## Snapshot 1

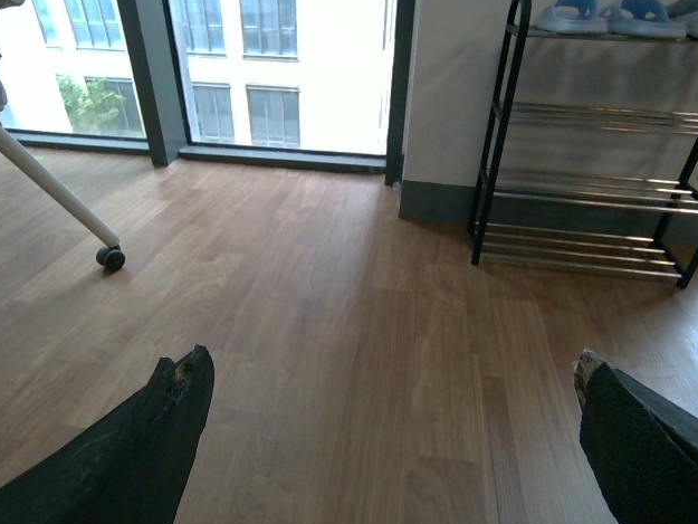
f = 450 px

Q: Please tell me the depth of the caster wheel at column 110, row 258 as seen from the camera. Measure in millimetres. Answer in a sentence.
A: The range from the camera to the caster wheel at column 110, row 258 is 1031mm.
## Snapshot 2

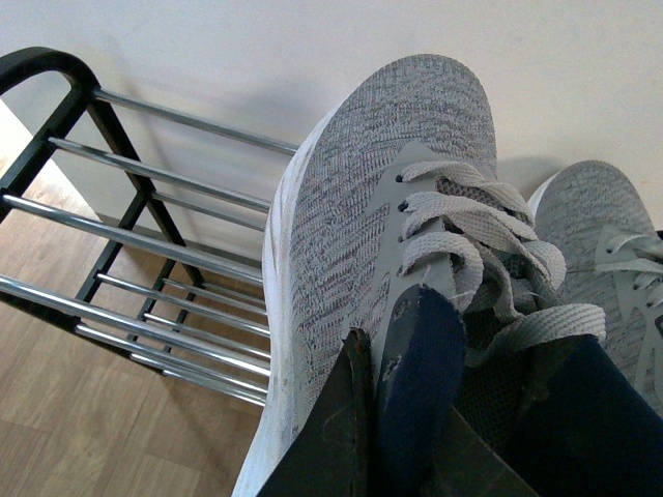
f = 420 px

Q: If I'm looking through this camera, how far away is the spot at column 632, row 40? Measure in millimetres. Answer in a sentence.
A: The range from the camera to the spot at column 632, row 40 is 235mm.
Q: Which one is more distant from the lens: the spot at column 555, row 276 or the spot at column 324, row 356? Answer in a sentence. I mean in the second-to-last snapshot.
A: Between the spot at column 324, row 356 and the spot at column 555, row 276, the one that lies farther from the camera is the spot at column 555, row 276.
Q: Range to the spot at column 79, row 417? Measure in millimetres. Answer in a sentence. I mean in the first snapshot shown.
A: The estimated depth of the spot at column 79, row 417 from the camera is 685mm.
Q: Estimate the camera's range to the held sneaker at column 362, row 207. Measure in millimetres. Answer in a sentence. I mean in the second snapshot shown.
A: The estimated depth of the held sneaker at column 362, row 207 from the camera is 124mm.
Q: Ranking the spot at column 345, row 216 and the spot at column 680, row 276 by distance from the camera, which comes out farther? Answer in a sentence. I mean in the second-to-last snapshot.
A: Of the spot at column 345, row 216 and the spot at column 680, row 276, the one sitting further away is the spot at column 345, row 216.
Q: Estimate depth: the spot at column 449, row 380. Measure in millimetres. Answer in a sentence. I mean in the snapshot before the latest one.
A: The estimated depth of the spot at column 449, row 380 from the camera is 749mm.
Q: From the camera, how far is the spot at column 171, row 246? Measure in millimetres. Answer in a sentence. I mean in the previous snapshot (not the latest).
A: The distance between the lens and the spot at column 171, row 246 is 1127mm.
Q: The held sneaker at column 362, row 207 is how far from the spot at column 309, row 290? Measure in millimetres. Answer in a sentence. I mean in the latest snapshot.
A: The held sneaker at column 362, row 207 lies at a distance from the spot at column 309, row 290 of about 29mm.
